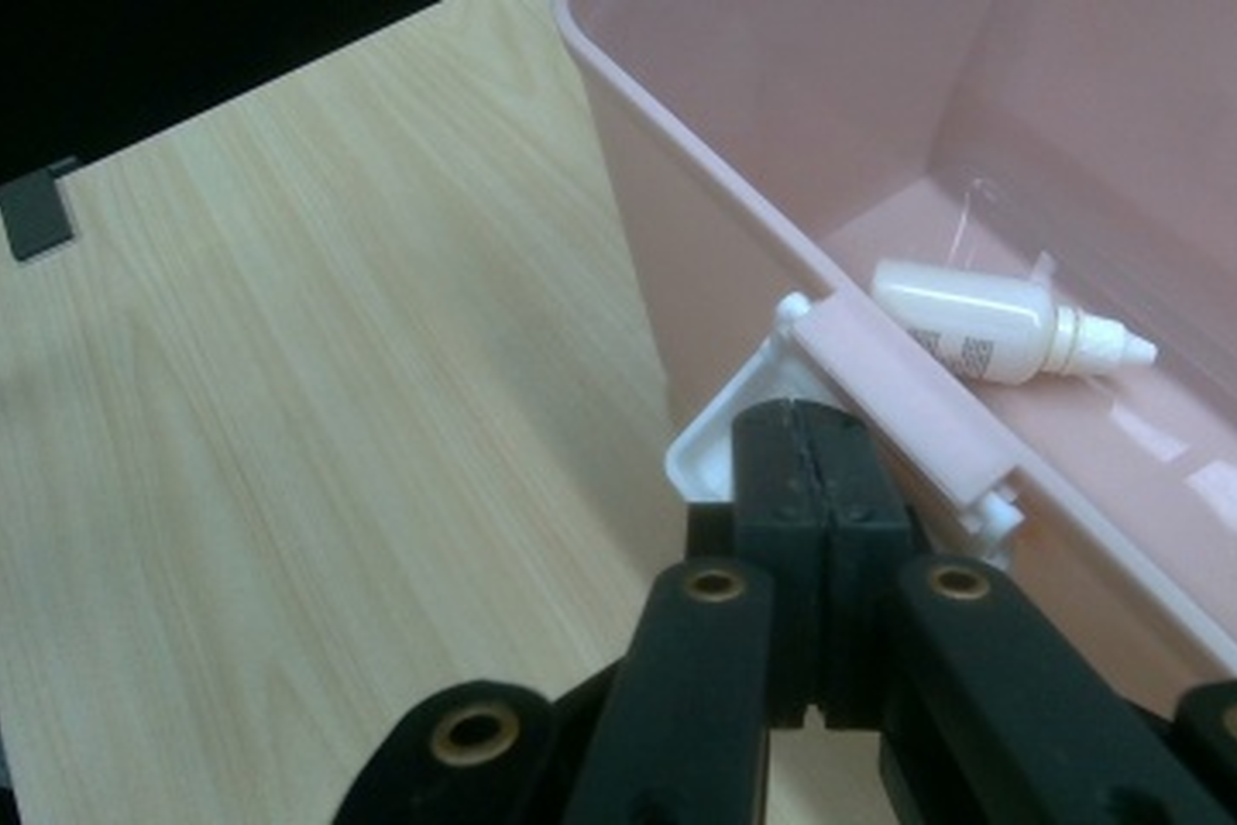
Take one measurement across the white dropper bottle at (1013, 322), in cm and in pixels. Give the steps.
Actual size ≈ 3.0 cm
Edge pixels: (1005, 383), (1019, 281)
Size in the image = √((1019 - 1005)² + (383 - 281)²) = 103 px
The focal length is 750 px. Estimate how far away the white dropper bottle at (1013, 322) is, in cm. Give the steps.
Depth = focal length × actual size / size in the image = 750 × 3.0 / 103 = 21.8 cm
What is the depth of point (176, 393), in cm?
25.1
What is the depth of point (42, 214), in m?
0.29
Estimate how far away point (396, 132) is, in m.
0.30
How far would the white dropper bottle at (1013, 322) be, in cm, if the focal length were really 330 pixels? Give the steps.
Depth = focal length × actual size / size in the image = 330 × 3.0 / 103 = 9.6 cm
